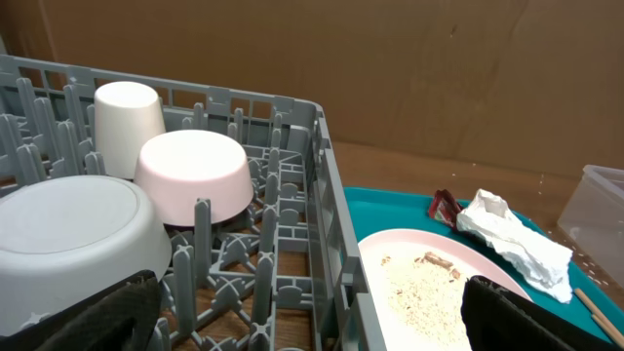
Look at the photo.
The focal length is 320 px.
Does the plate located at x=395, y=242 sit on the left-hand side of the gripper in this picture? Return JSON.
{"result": false}

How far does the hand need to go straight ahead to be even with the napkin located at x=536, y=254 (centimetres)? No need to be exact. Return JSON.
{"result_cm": 22}

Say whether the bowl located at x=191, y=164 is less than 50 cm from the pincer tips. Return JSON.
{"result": true}

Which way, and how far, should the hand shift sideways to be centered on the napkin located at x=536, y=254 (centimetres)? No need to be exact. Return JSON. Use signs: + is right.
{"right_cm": 26}

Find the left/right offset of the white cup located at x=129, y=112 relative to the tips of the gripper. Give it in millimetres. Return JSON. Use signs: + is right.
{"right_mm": -181}

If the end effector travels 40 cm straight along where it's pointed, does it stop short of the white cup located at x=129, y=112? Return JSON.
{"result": false}

